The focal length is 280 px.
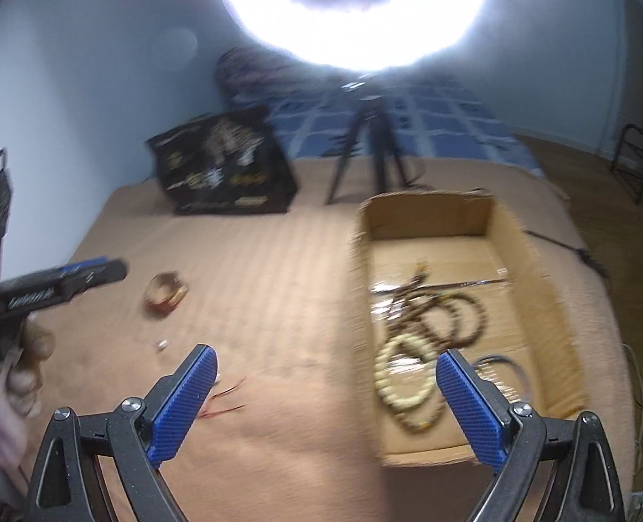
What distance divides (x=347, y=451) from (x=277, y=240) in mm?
273

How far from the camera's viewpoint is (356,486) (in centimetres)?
16.9

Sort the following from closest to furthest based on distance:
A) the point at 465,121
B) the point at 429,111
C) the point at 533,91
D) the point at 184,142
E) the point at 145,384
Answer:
the point at 145,384, the point at 184,142, the point at 465,121, the point at 429,111, the point at 533,91

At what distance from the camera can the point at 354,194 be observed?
42.4cm

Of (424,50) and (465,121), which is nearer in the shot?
(424,50)

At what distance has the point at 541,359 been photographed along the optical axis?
18.9cm

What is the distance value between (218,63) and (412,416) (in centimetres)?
121.9

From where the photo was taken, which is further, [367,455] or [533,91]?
[533,91]

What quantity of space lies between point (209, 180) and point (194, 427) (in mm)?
357

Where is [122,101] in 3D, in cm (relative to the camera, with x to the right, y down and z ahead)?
(-55.1, -44.7, 53.8)

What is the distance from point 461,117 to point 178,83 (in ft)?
3.011

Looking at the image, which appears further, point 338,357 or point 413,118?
point 413,118

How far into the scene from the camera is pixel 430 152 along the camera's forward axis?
512mm

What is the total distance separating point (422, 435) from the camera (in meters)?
0.184

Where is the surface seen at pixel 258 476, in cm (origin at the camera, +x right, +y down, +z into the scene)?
(-5.5, 18.3, 18.3)

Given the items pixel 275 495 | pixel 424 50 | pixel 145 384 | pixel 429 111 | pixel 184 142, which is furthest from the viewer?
pixel 429 111

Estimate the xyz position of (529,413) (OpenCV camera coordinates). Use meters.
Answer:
(0.065, 0.047, 0.059)

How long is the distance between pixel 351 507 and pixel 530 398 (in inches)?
7.11

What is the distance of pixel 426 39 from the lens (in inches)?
7.56

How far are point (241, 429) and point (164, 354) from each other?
0.135 m

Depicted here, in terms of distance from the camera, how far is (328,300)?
0.983 ft

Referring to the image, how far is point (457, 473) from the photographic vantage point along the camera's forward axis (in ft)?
0.523

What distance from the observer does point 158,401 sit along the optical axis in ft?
0.228
